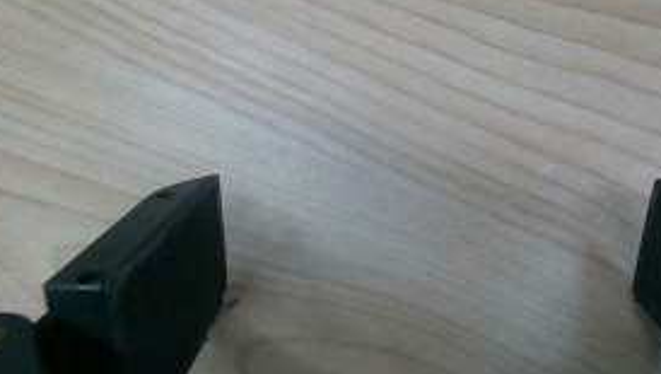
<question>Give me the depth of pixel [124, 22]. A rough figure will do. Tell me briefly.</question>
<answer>About 14 cm from the camera.</answer>
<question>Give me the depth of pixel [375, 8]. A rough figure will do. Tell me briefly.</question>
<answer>About 14 cm from the camera.</answer>
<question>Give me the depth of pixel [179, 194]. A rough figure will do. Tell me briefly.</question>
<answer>About 9 cm from the camera.</answer>
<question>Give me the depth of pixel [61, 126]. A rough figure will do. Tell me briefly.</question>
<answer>About 13 cm from the camera.</answer>
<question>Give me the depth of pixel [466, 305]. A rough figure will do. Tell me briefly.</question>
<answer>About 10 cm from the camera.</answer>
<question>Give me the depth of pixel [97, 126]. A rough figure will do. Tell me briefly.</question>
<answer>About 13 cm from the camera.</answer>
